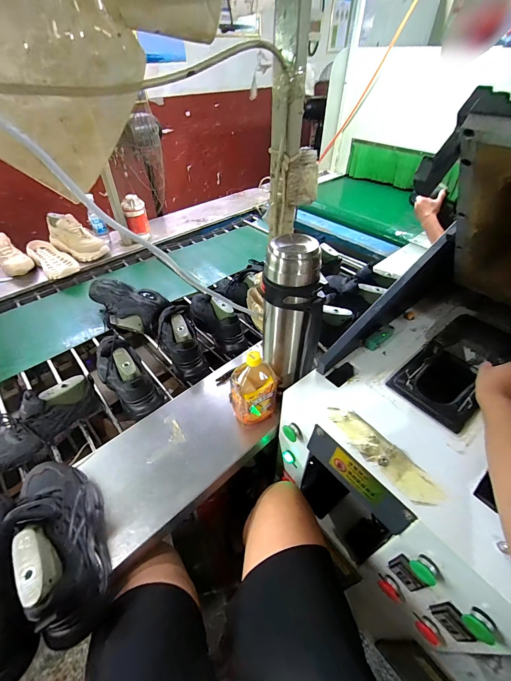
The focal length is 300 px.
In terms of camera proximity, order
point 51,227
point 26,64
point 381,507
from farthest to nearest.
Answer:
1. point 51,227
2. point 381,507
3. point 26,64

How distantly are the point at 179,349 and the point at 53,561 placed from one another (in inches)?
19.60

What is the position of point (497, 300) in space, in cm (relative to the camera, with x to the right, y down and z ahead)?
(64.0, -10.6, 78.5)

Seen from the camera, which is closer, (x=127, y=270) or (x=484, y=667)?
(x=484, y=667)

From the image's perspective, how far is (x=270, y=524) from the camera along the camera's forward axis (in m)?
0.593

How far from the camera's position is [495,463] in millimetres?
413

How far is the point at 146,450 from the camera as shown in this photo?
0.684 m

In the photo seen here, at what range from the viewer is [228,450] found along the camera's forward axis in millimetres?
711

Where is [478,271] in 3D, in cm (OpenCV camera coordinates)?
(53.6, -16.6, 71.5)

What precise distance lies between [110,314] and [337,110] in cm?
238.5

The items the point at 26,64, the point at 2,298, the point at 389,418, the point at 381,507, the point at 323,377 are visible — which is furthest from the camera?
the point at 2,298

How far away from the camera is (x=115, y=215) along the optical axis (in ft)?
4.481

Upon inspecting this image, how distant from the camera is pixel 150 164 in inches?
68.34

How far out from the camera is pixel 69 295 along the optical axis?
117.6cm

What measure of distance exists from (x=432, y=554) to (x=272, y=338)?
18.33 inches

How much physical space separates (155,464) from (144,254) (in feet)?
3.590

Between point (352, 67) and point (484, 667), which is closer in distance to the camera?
point (484, 667)

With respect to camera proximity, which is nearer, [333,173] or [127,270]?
[127,270]

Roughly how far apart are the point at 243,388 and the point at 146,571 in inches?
14.92

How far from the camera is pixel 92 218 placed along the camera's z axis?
1390 mm

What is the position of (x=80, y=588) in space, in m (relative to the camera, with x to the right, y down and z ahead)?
(-0.269, 0.382, 0.457)

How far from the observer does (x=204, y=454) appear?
0.695 m

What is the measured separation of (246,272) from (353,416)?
0.640 metres
